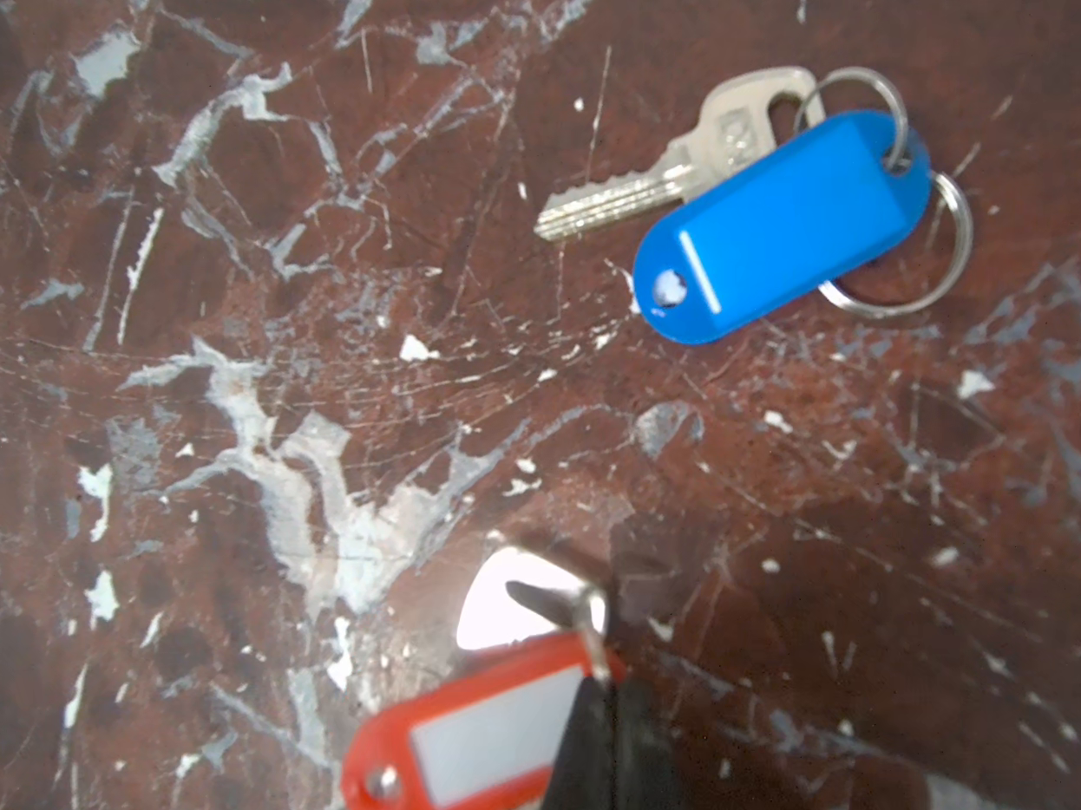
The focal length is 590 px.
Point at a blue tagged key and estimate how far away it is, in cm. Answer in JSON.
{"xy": [814, 210], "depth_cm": 9.2}
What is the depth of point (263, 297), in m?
0.13
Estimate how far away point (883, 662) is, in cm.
9.0
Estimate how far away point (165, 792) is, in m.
0.12
